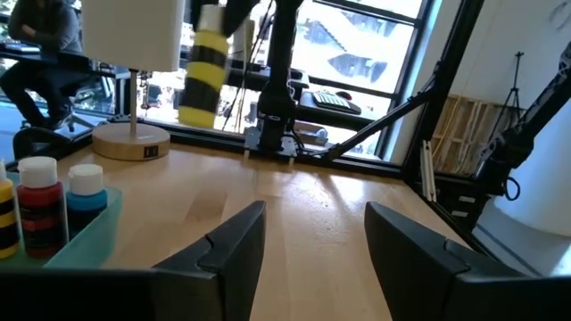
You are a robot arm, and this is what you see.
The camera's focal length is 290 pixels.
Q: lateral offset of the yellow bottle @ column 9, row 223 from the end effector's fingertips.
[A] right by 273 mm
[B] left by 273 mm
-> B
Could you estimate how far the small blue bottle @ column 86, row 195 is from the fingertips of the gripper?
[A] 258 mm
[B] 141 mm
-> A
In 3D, how far are the fingertips from the cap @ column 37, row 168?
[A] 573 mm
[B] 284 mm
-> B
Determine if the end effector, advanced 300 mm along its pointing direction, would still be short of the yellow bottle @ column 9, row 223.
[A] Yes
[B] No
-> B
